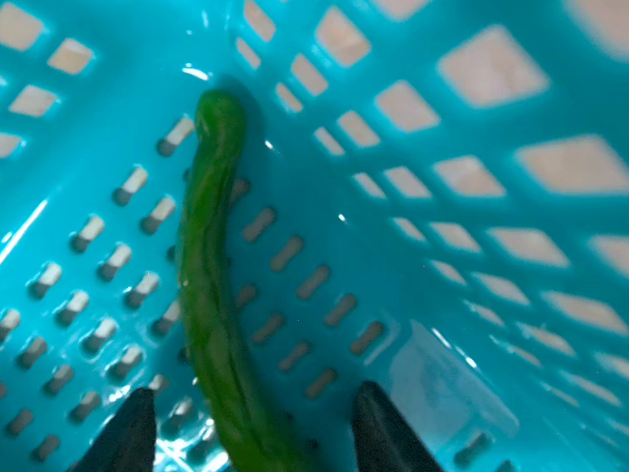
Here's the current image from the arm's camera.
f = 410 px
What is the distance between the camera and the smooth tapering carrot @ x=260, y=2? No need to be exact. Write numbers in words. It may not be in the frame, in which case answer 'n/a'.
n/a
From the camera, how far is the surface at x=223, y=330? No need to be exact. Write numbers in words.
nine centimetres
Point to a long green pepper. It may not be in the frame, in which case answer 'n/a'.
x=210, y=237
